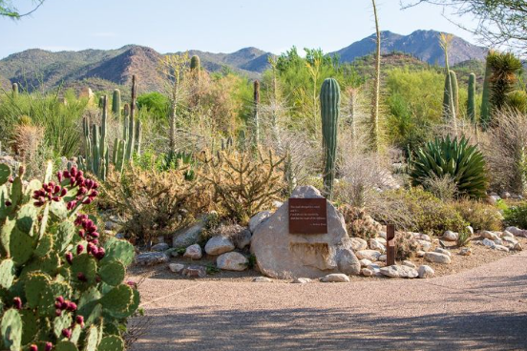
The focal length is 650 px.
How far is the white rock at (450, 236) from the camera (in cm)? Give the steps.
Edges: (442, 236), (458, 236)
Real size ≈ 27.6 cm
Size in the image = 458 - 442 = 16 px
Depth = focal length · real size / size in the image = 650 · 27.6 / 16 = 1121.2 cm
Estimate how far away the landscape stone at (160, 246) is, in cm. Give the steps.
Edges: (150, 247), (169, 246)
Real size ≈ 27.2 cm
Size in the image = √((169 - 150)² + (247 - 246)²) = 19 px
Depth = focal length · real size / size in the image = 650 · 27.2 / 19 = 930.5 cm
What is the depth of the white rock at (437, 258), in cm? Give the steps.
Edges: (423, 256), (451, 259)
Real size ≈ 40.2 cm
Size in the image = √((451 - 423)² + (259 - 256)²) = 28 px
Depth = focal length · real size / size in the image = 650 · 40.2 / 28 = 933.2 cm
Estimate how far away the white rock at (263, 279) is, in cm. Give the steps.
Edges: (252, 280), (272, 280)
Real size ≈ 26.2 cm
Size in the image = 272 - 252 = 20 px
Depth = focal length · real size / size in the image = 650 · 26.2 / 20 = 851.5 cm
